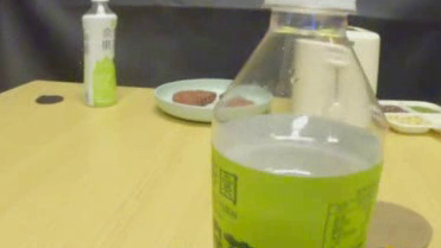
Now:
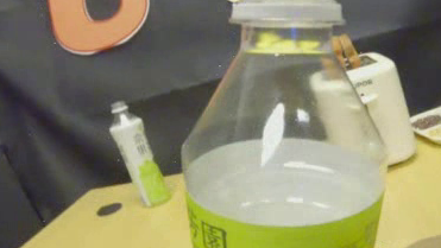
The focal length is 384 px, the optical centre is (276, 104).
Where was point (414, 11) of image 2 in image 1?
[407, 8]
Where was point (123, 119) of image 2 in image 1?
[99, 9]
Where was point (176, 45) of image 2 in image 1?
out of view
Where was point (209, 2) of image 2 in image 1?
out of view
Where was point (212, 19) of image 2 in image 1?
out of view
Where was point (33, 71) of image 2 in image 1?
out of view
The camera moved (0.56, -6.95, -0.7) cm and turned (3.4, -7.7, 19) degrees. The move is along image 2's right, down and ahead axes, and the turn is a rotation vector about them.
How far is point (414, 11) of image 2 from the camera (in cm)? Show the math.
In image 1: (407, 8)
Lens distortion: too large to triangulate
Estimated depth ≈ 78.8 cm
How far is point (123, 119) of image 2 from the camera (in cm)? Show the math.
In image 1: (99, 9)
Lens distortion: too large to triangulate
Estimated depth ≈ 61.4 cm
